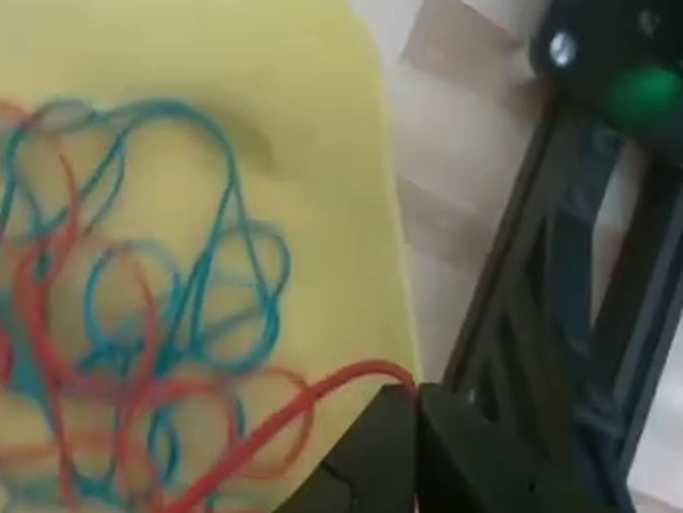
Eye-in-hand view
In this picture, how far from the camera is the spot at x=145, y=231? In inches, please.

Maybe 7.6 in.

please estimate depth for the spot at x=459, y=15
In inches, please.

It's 9.1 in away.

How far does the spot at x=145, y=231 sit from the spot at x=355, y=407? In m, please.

Looks like 0.087 m.

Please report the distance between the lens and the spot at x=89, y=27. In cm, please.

About 18.8 cm from the camera.

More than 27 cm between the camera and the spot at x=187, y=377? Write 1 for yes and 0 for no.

0

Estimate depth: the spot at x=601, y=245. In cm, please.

The camera is 25.2 cm from the spot at x=601, y=245.

